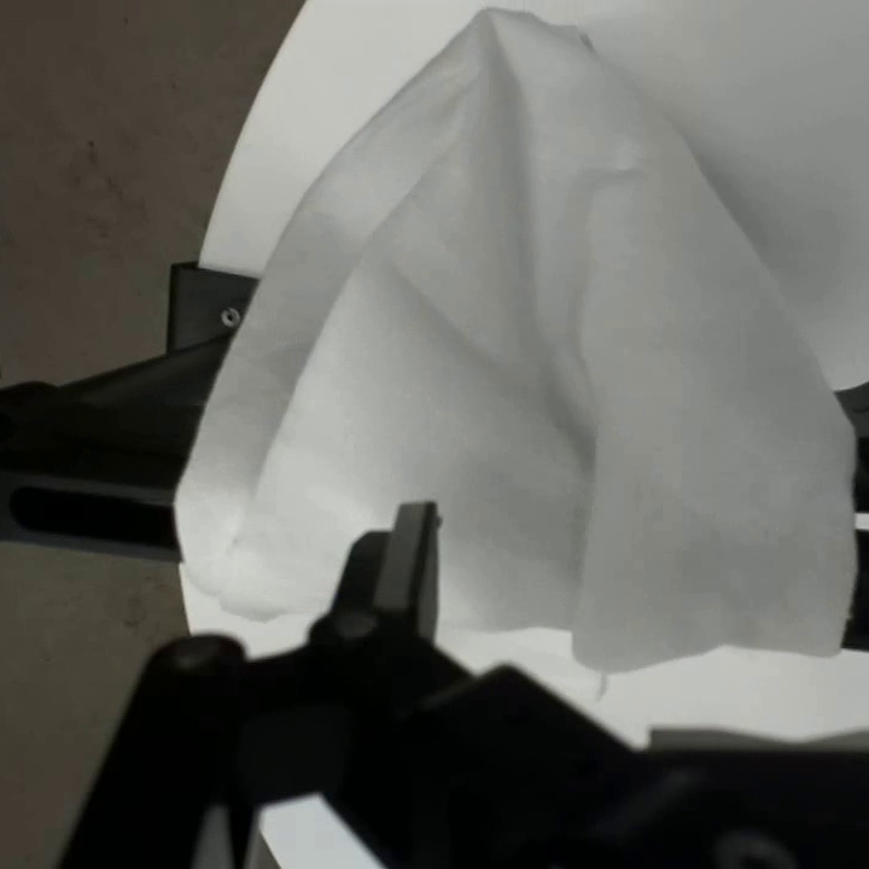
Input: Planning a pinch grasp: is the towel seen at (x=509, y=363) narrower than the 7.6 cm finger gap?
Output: No
